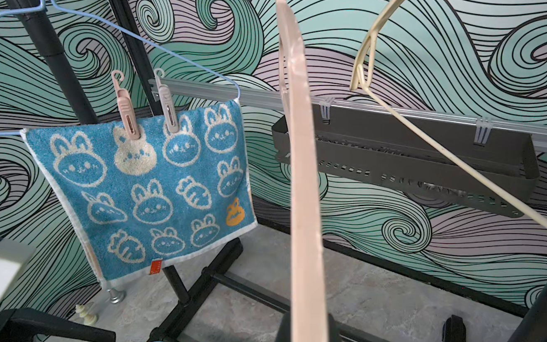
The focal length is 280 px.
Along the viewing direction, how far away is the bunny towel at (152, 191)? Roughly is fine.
16 inches

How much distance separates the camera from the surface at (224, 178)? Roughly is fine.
18 inches

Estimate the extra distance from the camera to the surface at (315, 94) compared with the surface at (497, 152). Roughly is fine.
7 inches

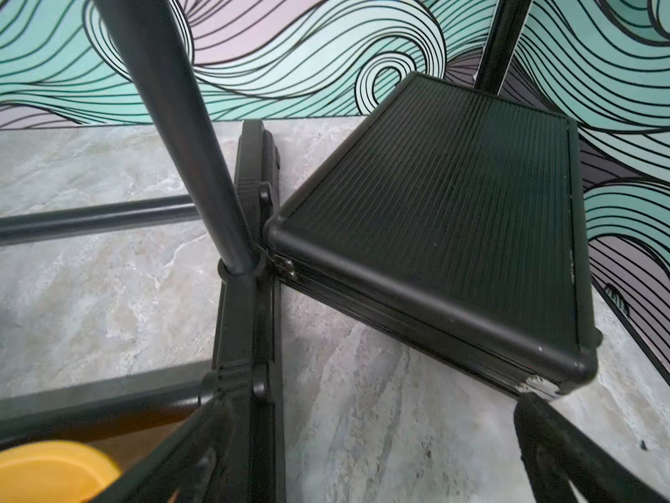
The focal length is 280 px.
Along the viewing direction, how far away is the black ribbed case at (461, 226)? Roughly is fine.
8 inches

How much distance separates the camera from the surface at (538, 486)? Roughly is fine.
3 inches

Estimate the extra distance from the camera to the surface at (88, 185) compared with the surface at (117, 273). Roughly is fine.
3 inches

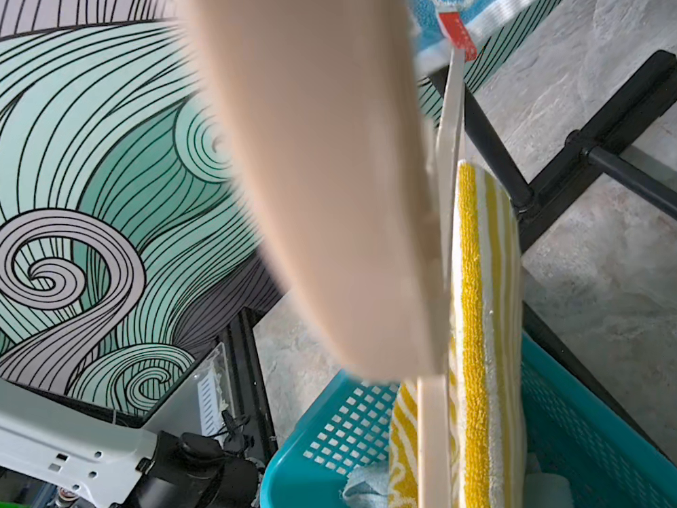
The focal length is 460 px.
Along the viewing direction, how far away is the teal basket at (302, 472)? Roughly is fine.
17 inches

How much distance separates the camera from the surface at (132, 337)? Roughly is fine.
31 inches

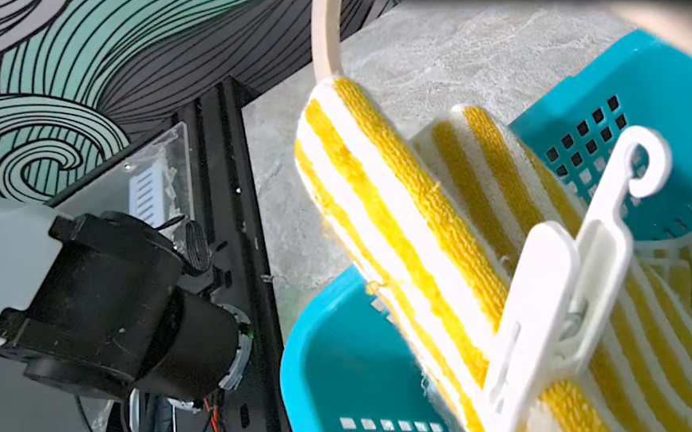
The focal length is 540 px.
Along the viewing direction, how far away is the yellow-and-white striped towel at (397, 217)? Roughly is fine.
6 inches

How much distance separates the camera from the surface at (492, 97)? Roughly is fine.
17 inches

